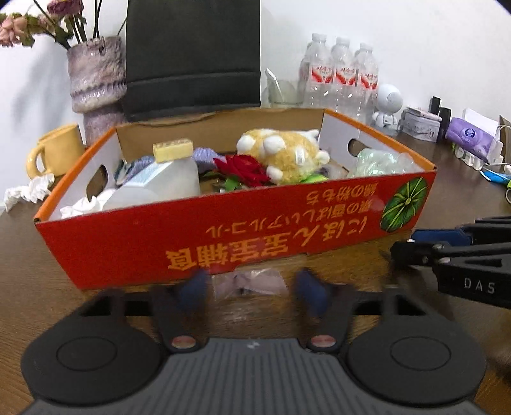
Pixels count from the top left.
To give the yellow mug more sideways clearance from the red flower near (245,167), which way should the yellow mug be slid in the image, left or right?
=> Left.
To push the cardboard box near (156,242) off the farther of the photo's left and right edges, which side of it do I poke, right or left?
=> Left.
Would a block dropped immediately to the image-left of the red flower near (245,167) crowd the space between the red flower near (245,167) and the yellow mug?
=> Yes.
